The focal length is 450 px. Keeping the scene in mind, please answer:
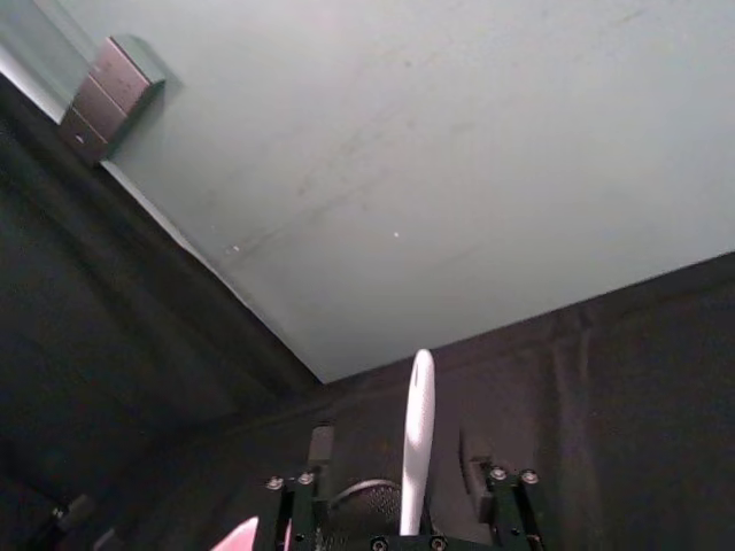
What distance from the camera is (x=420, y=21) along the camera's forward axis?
23.26 inches

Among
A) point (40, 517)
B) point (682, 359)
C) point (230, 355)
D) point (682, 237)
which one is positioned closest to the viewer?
point (682, 359)

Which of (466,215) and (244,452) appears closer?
(244,452)

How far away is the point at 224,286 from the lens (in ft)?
3.212

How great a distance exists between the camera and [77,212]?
2.849 feet

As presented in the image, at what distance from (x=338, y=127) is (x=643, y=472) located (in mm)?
607

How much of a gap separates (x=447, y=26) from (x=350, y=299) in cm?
51.8

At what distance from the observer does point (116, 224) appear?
35.24 inches

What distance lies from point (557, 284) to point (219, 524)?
607 millimetres

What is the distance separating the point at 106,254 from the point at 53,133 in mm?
244

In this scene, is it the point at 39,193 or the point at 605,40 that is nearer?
the point at 605,40

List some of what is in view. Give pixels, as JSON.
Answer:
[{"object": "spoon", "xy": [417, 431]}]

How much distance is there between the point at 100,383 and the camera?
87.7cm

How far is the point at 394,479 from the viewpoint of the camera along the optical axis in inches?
15.30

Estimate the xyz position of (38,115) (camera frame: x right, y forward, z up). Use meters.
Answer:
(-0.620, 0.844, 0.303)

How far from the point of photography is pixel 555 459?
304 millimetres

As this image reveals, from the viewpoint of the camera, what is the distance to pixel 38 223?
0.838 meters

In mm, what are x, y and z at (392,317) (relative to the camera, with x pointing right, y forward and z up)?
(50, 913, -83)
